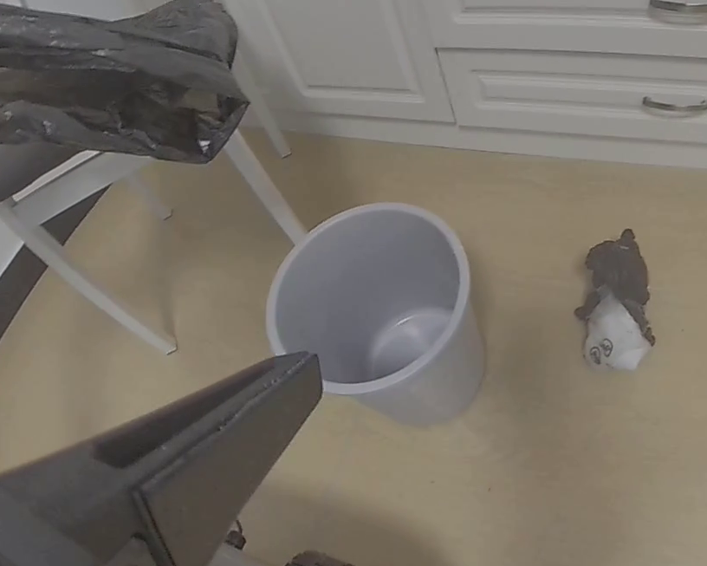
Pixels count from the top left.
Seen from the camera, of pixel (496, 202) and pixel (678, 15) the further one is pixel (496, 202).
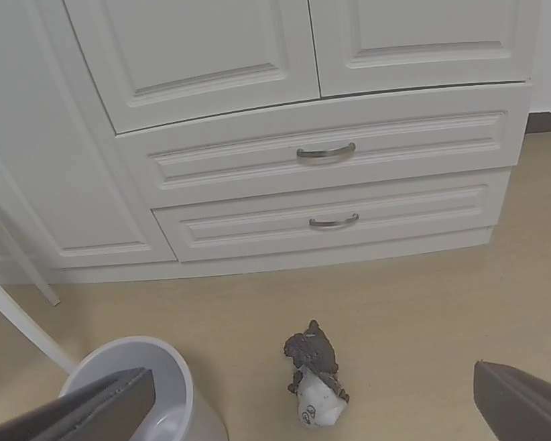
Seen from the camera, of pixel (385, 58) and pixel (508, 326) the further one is pixel (508, 326).
